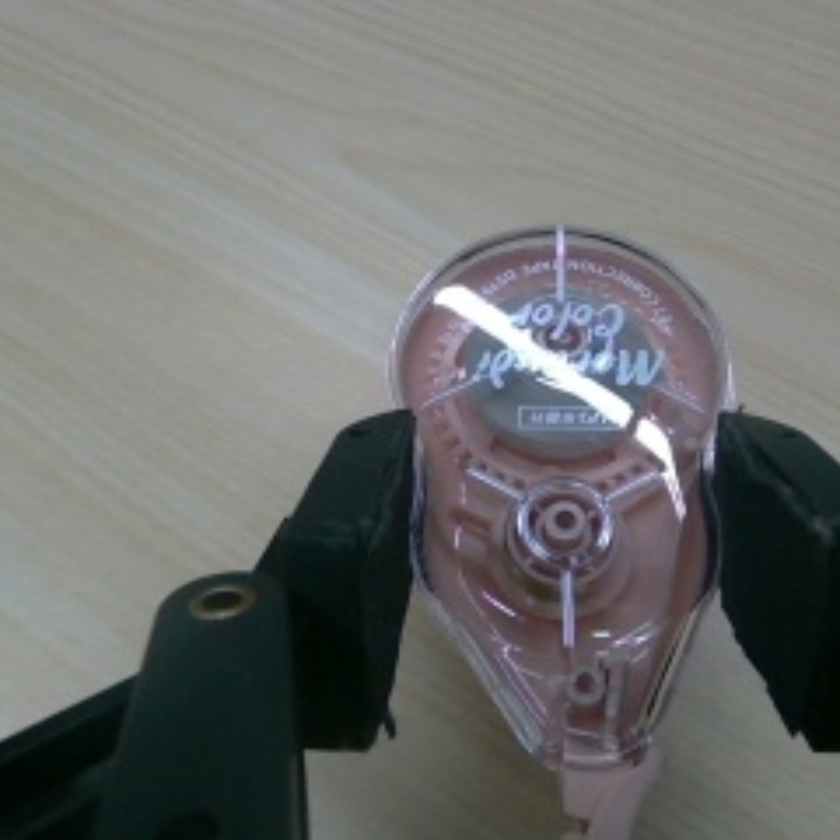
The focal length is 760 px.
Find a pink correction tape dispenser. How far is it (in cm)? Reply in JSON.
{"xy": [558, 358], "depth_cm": 9.4}
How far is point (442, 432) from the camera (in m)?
0.09
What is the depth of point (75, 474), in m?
0.15
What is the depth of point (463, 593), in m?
0.09
